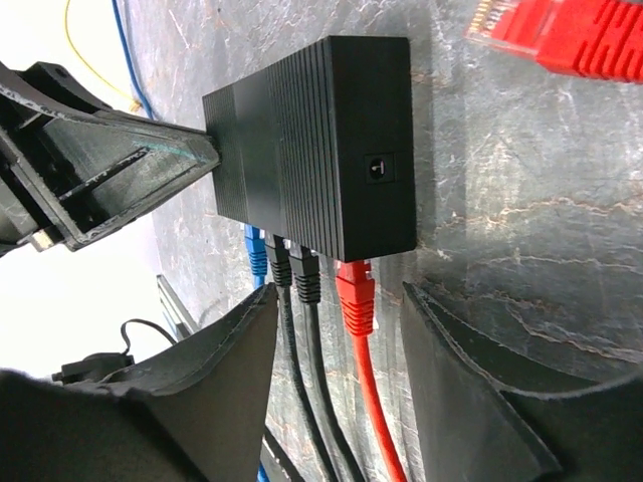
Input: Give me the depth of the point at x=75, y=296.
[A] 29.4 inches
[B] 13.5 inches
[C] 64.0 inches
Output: A
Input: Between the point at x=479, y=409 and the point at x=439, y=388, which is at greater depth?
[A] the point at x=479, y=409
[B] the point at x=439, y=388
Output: B
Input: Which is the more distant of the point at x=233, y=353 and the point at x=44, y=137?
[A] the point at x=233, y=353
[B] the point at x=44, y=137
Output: B
